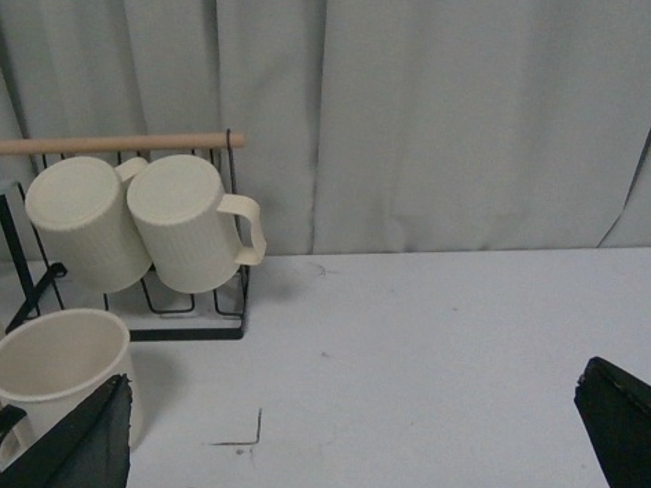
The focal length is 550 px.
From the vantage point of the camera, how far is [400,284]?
0.591m

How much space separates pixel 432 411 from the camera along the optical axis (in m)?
0.439

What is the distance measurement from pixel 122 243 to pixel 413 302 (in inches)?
11.41

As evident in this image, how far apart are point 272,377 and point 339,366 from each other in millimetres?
60

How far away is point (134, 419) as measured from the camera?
0.389 metres

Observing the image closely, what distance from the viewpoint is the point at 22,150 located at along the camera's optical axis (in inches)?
18.09

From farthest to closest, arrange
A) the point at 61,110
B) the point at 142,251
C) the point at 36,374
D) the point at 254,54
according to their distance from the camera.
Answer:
the point at 61,110, the point at 254,54, the point at 142,251, the point at 36,374

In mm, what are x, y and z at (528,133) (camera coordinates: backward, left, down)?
(-554, -199, -109)

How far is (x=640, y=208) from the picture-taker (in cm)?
61.6

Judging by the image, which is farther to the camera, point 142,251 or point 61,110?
point 61,110

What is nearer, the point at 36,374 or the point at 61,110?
the point at 36,374

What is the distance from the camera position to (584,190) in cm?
59.7

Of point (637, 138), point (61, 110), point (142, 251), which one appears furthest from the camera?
point (637, 138)

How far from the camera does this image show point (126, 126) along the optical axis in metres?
0.524

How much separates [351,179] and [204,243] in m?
0.198

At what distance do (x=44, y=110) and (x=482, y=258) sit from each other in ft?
1.611

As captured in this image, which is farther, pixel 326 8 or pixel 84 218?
pixel 326 8

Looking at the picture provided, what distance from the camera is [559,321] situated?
1.779 ft

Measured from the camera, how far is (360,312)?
54.7cm

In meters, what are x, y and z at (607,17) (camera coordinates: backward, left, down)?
(-0.492, -0.243, -0.196)

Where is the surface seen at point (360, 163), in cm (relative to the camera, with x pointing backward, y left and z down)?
(-55.9, -3.5, -8.1)

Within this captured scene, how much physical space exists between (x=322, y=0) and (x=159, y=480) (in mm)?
406

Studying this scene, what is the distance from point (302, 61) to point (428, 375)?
30.0 cm
